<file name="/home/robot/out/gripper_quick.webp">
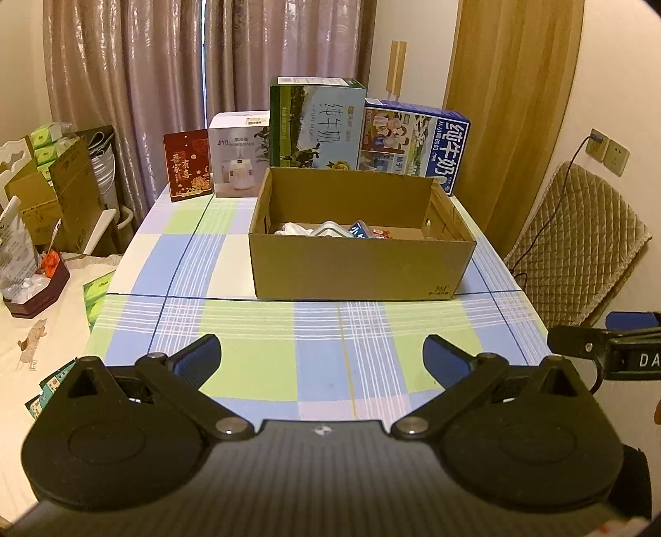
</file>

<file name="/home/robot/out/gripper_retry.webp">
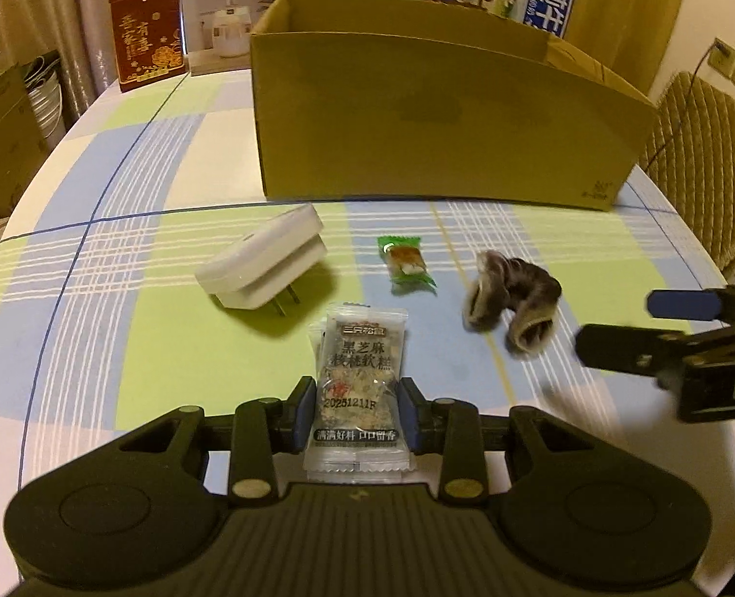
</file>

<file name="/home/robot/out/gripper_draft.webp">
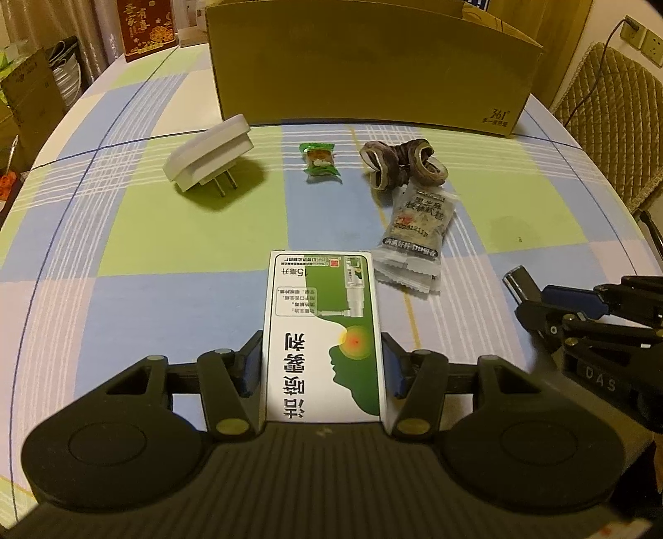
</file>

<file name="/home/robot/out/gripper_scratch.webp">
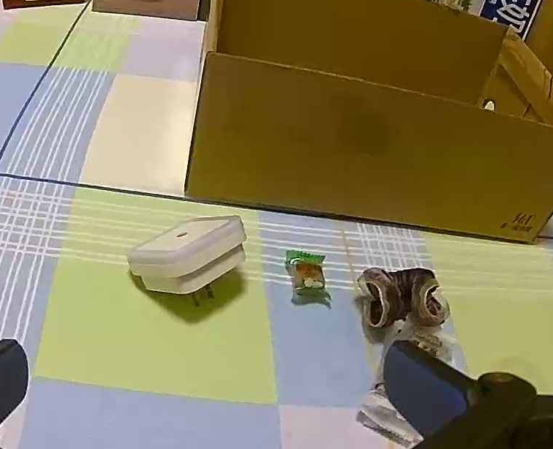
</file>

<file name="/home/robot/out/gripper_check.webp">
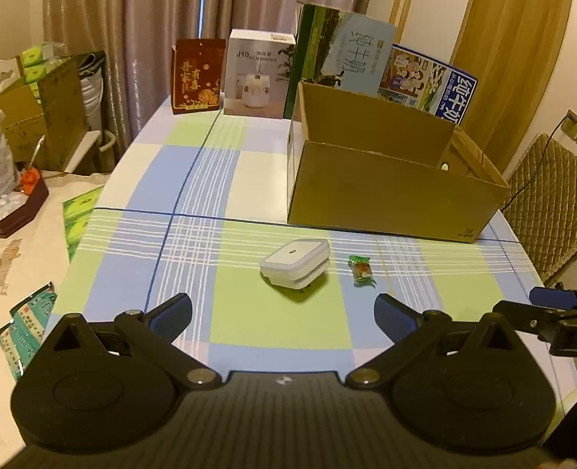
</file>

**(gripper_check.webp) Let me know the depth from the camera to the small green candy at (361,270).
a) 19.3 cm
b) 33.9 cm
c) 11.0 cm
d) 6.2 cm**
b) 33.9 cm

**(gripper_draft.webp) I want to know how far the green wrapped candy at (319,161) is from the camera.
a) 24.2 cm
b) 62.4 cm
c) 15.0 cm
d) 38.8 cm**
a) 24.2 cm

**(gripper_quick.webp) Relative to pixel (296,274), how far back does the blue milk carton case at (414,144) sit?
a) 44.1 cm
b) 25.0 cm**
b) 25.0 cm

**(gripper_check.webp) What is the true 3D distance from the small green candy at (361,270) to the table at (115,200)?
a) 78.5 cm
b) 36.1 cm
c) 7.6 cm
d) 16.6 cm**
b) 36.1 cm

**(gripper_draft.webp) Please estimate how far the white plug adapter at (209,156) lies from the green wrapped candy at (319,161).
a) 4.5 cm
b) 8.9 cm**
b) 8.9 cm

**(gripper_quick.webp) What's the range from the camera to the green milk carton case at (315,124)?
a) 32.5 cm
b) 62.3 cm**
b) 62.3 cm

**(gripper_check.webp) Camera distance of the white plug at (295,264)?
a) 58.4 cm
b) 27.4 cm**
b) 27.4 cm

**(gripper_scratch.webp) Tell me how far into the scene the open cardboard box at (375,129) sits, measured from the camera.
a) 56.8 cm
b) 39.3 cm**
b) 39.3 cm

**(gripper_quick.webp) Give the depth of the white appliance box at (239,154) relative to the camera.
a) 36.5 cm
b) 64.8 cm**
b) 64.8 cm

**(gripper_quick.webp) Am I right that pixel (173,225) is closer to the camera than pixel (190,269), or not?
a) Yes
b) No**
b) No

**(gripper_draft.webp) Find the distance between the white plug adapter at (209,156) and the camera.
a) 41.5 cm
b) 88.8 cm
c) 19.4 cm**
c) 19.4 cm

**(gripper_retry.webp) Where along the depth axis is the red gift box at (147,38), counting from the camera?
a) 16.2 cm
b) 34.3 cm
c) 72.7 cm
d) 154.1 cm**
b) 34.3 cm

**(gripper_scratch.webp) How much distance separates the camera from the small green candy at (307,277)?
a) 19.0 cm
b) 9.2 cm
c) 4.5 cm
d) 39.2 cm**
d) 39.2 cm

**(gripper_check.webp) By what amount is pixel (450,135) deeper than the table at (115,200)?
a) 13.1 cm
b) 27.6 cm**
a) 13.1 cm

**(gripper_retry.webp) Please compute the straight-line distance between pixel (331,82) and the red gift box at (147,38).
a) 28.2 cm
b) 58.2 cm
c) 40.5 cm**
c) 40.5 cm

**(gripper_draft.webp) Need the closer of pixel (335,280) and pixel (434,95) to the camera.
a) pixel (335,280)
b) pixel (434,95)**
a) pixel (335,280)

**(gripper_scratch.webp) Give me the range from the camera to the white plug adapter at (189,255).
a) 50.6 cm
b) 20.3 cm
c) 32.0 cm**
c) 32.0 cm

